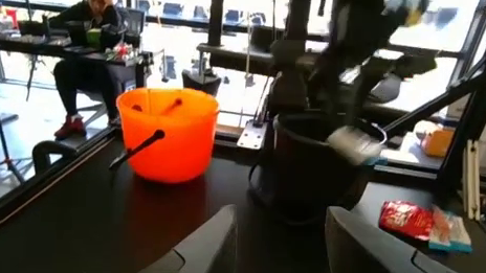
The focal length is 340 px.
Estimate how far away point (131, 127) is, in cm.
53.7
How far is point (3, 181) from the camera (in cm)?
206.2
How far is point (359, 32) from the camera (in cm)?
36.6
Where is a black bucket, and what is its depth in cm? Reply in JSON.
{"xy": [318, 181], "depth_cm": 49.1}
